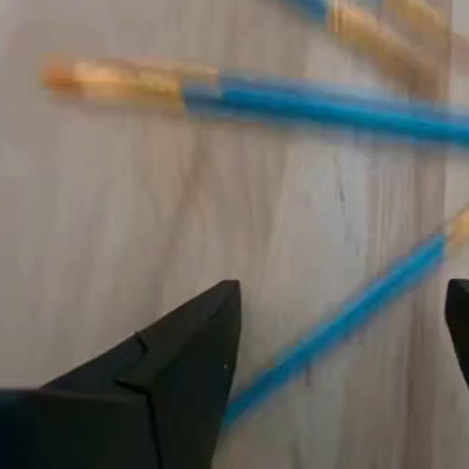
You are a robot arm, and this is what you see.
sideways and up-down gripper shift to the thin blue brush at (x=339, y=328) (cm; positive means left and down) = 0.0, 1.0
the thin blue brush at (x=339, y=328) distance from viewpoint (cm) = 11.4
